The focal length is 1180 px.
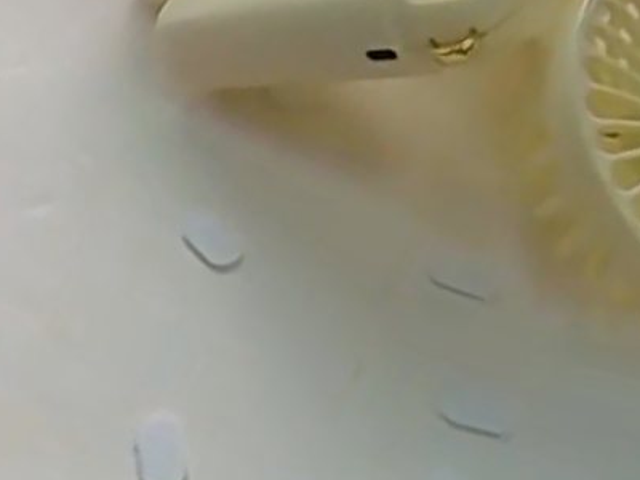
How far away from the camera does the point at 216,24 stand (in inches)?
11.91

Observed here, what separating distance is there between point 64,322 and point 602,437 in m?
0.13

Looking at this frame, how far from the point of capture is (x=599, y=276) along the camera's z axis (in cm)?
25.4

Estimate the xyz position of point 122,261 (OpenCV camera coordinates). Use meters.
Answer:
(-0.048, 0.005, 0.291)

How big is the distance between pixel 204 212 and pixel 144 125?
0.111ft

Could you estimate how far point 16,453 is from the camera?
262 millimetres

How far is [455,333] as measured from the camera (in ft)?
0.90

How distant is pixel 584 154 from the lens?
0.798 ft

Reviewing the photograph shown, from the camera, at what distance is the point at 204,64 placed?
312mm

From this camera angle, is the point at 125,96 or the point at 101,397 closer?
the point at 101,397

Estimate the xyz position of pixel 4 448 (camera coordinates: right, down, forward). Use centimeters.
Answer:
(-6.8, 4.5, 26.2)

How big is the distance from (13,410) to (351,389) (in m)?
0.07

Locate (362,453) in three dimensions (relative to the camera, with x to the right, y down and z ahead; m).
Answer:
(0.009, 0.047, 0.261)

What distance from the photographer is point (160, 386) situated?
272 mm

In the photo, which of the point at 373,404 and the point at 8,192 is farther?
the point at 8,192

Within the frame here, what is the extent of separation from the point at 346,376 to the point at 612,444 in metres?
0.06

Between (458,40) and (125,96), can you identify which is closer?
(458,40)

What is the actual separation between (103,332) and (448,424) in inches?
3.26

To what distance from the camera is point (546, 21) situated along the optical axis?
0.841 feet

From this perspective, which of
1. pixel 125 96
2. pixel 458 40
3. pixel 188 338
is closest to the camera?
pixel 458 40

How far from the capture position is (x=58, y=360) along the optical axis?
0.901 ft

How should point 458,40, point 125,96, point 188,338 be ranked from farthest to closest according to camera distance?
point 125,96
point 188,338
point 458,40

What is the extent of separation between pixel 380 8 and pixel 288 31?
3.2 cm
